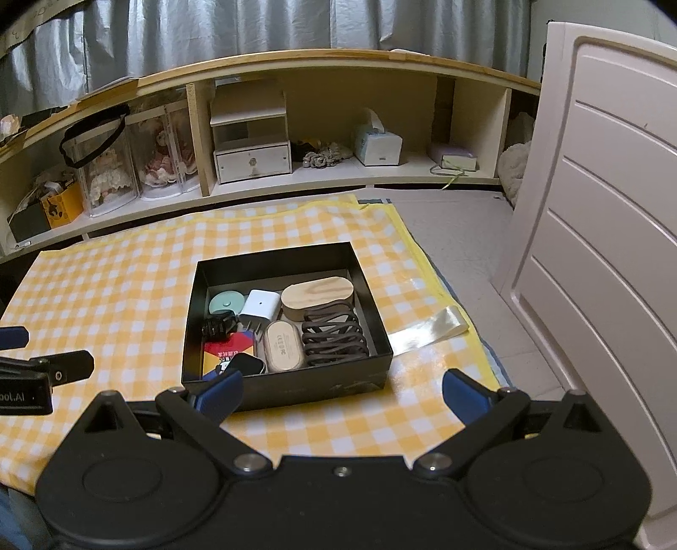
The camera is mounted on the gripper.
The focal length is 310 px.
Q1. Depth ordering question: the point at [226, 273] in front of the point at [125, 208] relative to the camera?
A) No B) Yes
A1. B)

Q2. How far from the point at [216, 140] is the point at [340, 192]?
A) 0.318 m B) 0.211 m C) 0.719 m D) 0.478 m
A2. A)

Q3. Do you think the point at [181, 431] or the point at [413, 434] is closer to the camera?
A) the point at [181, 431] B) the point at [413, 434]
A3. A)

